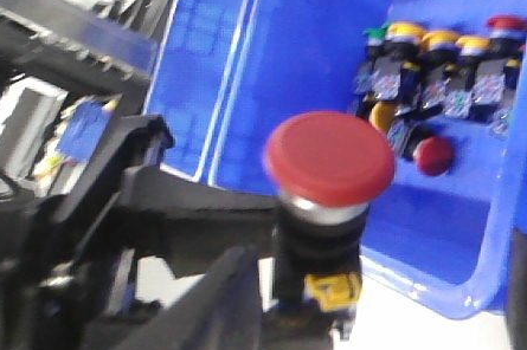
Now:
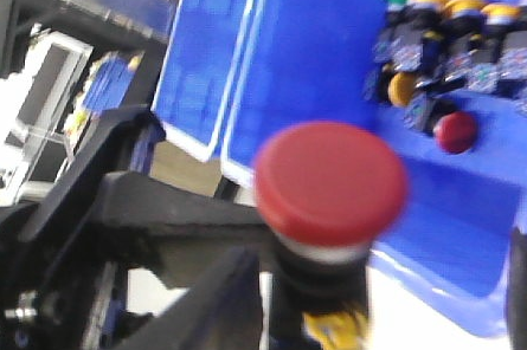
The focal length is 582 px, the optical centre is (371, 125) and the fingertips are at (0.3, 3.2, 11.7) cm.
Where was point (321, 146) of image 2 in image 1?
[326, 128]
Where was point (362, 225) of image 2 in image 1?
[362, 187]
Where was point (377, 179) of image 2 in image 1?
[369, 153]
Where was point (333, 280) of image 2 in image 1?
[331, 242]
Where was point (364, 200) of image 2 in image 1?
[363, 168]
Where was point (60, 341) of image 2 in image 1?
[83, 316]
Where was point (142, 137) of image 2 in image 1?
[153, 144]
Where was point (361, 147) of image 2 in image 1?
[356, 129]
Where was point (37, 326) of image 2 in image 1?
[67, 296]
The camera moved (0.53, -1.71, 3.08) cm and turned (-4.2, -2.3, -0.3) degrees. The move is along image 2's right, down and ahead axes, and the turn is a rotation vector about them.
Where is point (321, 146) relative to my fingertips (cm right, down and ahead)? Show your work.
Same point in image 1: (326, 128)
Lens distortion: small
Without the rotation = (326, 128) rotated by (4.2, 2.3, 0.3) degrees = (349, 85)
Disparity in y = 85 - 146 = -61 px
Pixels from centre = 85 - 125 = -40 px
Depth = (focal length * move down - pixels from centre * move ahead) / disparity = (582 * (-1.71) - (-40) * 3.08) / (-61) = (-995.22 - (-123.2)) / (-61) = -872.02 / (-61) = 14.3 cm
Right of the camera = (x - centre x) * depth / focal length = (321 - 371) * 14.3 / 582 = -1.2 cm
Down from the camera = (y - centre y) * depth / focal length = (146 - 125) * 14.3 / 582 = 0.5 cm
From the fingertips = (right, down, depth) - fingertips = (-1.2, 0.5, 14.3) - (0.3, 3.2, 11.7) = (-1.5, -2.7, 2.6) cm
Is that point where the fingertips would close? no
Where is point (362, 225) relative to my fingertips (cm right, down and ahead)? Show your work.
Same point in image 1: (362, 187)
Lens distortion: small
Without the rotation = (362, 187) rotated by (4.2, 2.3, 0.3) degrees = (385, 144)
Disparity in y = 144 - 225 = -81 px
Pixels from centre = 144 - 125 = 19 px
Depth = (focal length * move down - pixels from centre * move ahead) / disparity = (582 * (-1.71) - 19 * 3.08) / (-81) = (-995.22 - 58.52) / (-81) = -1053.74 / (-81) = 13.0 cm
Right of the camera = (x - centre x) * depth / focal length = (362 - 371) * 13.0 / 582 = -0.2 cm
Down from the camera = (y - centre y) * depth / focal length = (225 - 125) * 13.0 / 582 = 2.2 cm
From the fingertips = (right, down, depth) - fingertips = (-0.2, 2.2, 13.0) - (0.3, 3.2, 11.7) = (-0.5, -1.0, 1.3) cm
Is that point where the fingertips would close? no
